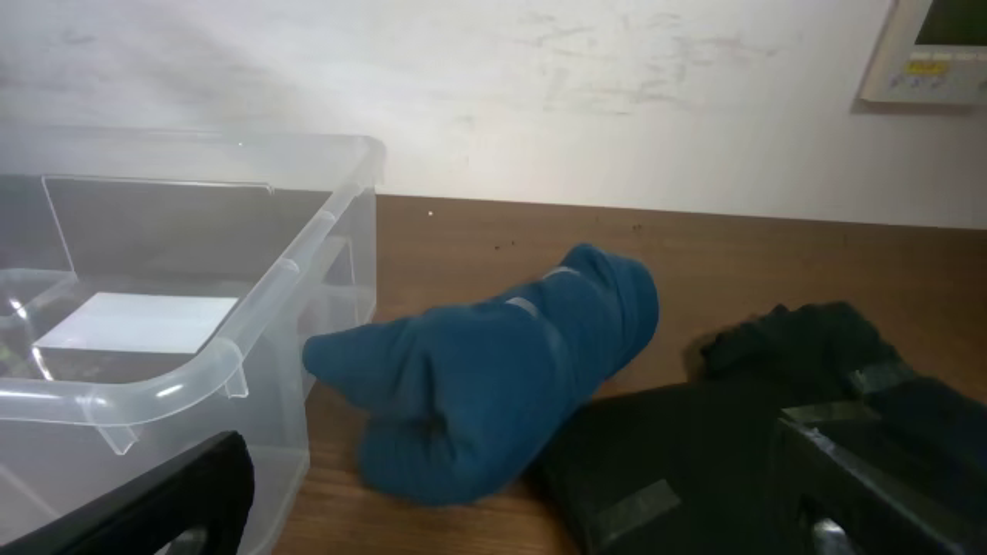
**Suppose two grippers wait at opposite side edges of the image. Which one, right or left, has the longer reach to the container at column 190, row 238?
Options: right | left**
right

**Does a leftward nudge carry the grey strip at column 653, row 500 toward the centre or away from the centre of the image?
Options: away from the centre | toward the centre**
toward the centre

